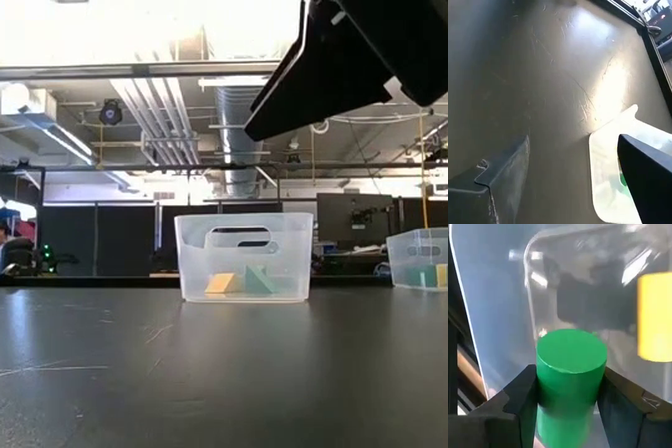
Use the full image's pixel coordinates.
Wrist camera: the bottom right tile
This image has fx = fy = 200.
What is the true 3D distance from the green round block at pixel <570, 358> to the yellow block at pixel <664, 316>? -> approximately 9.0 centimetres
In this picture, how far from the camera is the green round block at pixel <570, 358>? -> approximately 7.8 centimetres
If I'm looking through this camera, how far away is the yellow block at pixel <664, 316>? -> approximately 13.7 centimetres
